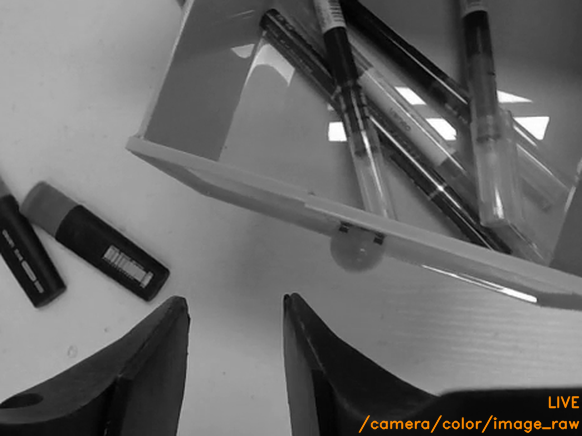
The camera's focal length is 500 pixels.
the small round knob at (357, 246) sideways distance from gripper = right 39mm
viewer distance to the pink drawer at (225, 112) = 205mm
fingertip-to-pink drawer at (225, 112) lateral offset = left 5mm
